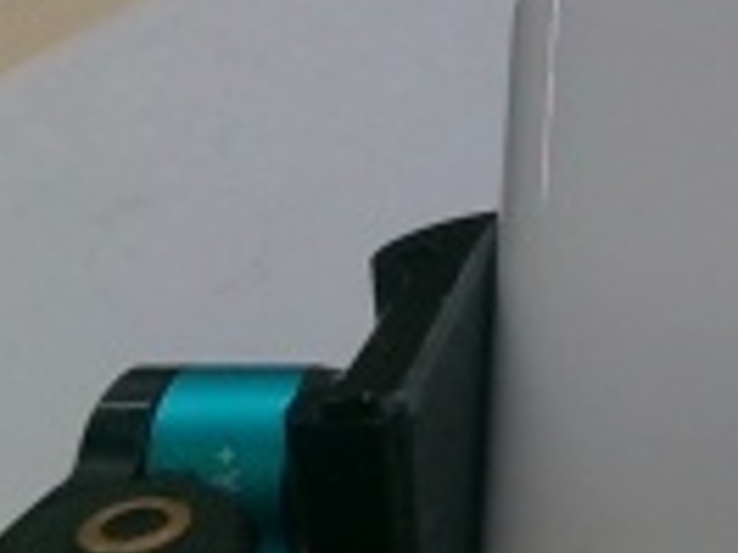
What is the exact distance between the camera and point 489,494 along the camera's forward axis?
0.304 ft

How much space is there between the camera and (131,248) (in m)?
0.369

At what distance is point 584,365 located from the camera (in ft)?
0.301

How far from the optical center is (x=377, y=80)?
0.405 meters

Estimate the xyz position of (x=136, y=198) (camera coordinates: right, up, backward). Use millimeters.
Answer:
(-64, 23, -385)

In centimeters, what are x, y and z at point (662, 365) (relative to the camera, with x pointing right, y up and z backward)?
(2.2, -0.7, -8.9)

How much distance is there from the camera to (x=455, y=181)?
14.23 inches

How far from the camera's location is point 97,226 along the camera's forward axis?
378 mm

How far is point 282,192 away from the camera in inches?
14.71

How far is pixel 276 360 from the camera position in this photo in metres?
0.332

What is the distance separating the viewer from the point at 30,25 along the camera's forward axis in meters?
0.480
